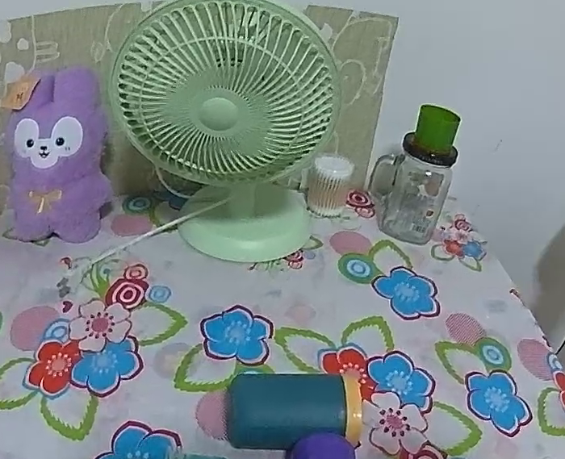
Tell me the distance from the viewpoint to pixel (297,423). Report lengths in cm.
approximately 37.6 cm
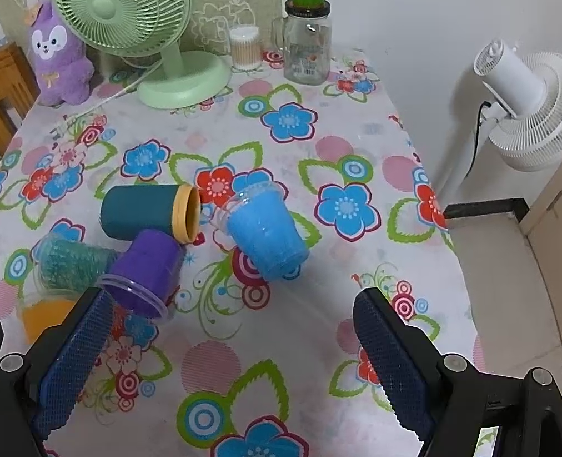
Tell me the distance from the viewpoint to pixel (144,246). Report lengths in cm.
approximately 31.8 cm
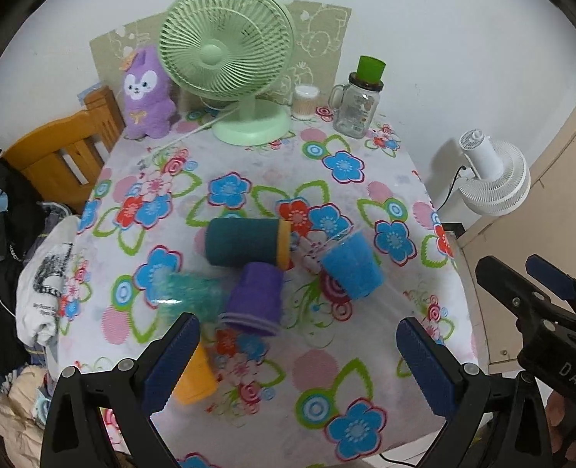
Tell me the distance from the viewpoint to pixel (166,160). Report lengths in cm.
approximately 42.6 cm
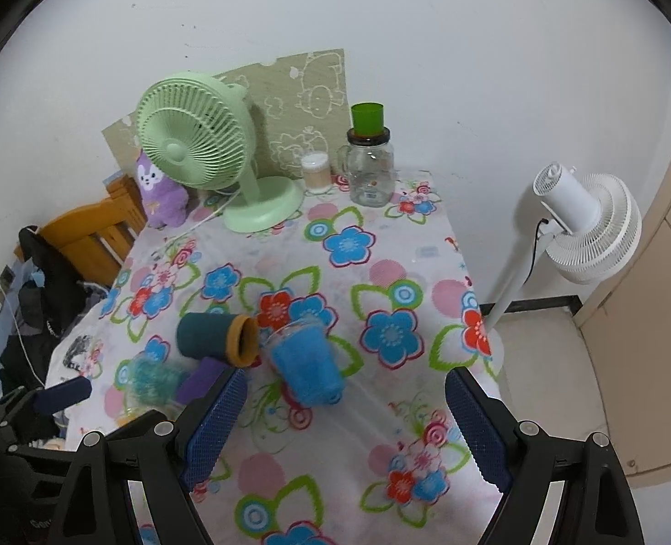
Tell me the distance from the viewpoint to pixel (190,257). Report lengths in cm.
approximately 50.5 cm
